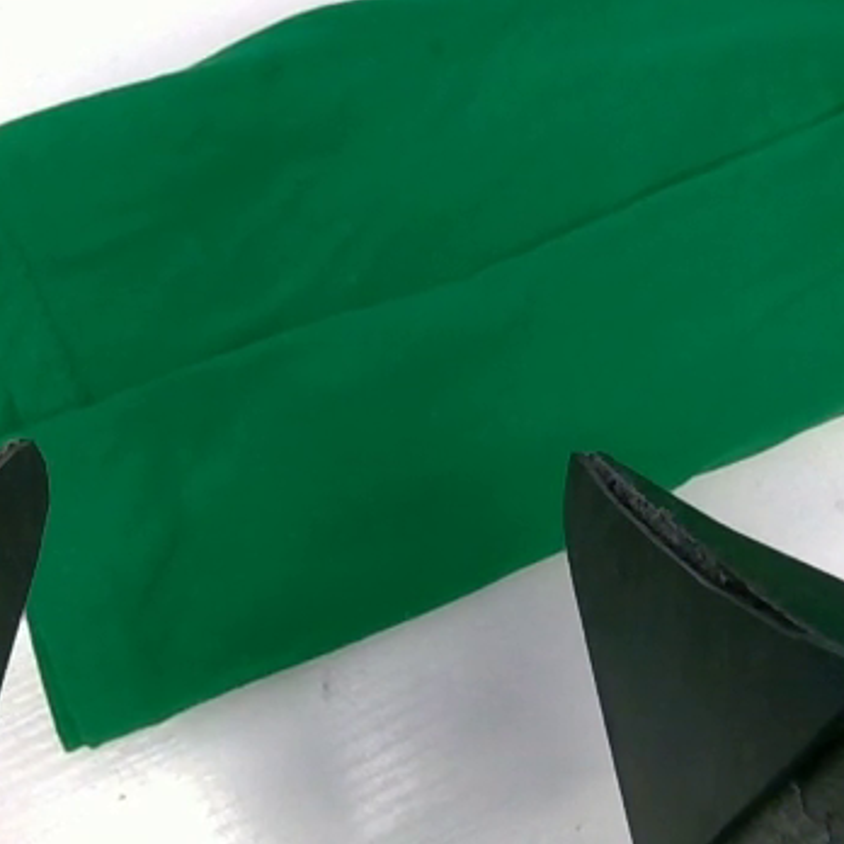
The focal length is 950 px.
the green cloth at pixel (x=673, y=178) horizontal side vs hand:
Right
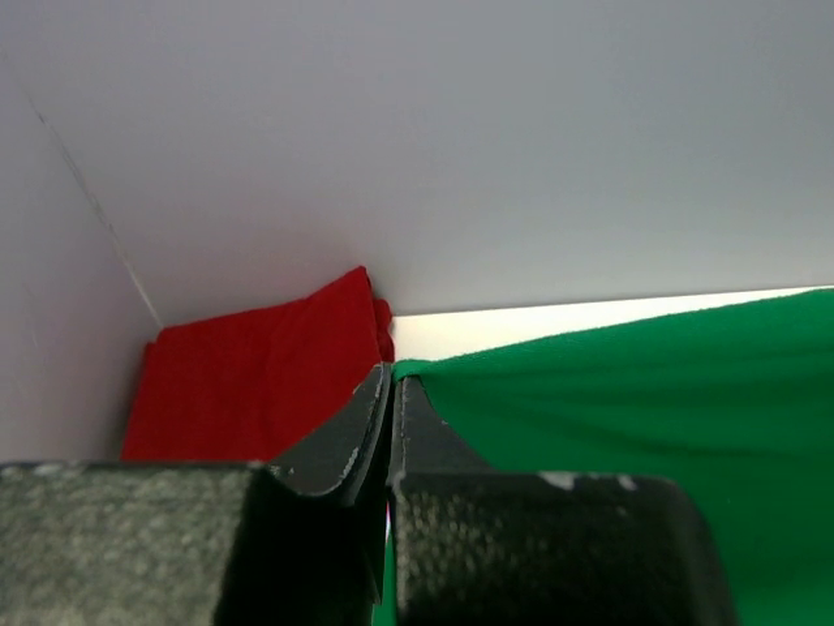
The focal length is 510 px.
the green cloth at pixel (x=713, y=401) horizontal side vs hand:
Right
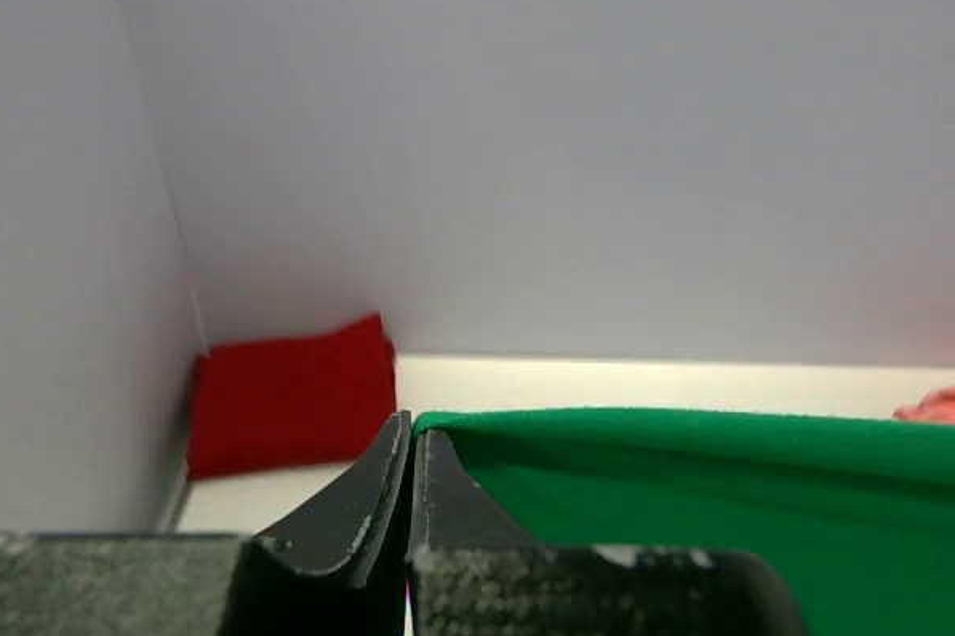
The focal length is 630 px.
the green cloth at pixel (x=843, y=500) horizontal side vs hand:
Right
